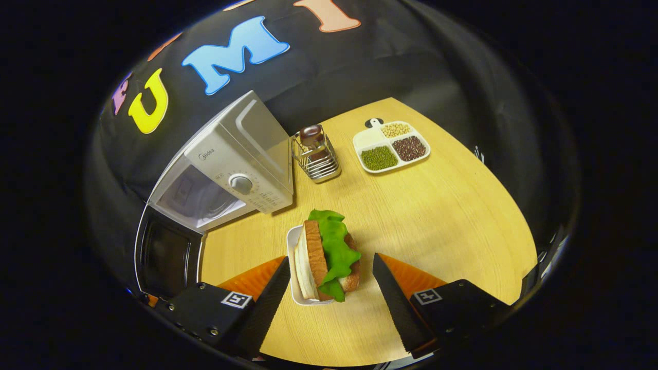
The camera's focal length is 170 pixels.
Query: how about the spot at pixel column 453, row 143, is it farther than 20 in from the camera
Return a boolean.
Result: false
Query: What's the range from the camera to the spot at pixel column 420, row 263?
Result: 7.4 in
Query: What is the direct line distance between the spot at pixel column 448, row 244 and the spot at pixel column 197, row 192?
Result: 29.9 in
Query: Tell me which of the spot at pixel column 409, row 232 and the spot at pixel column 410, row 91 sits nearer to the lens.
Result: the spot at pixel column 409, row 232
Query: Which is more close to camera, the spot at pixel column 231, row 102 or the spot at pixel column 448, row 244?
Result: the spot at pixel column 448, row 244
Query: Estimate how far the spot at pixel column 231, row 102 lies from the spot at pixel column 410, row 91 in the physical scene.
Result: 25.9 in
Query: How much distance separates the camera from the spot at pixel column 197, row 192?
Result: 19.2 in
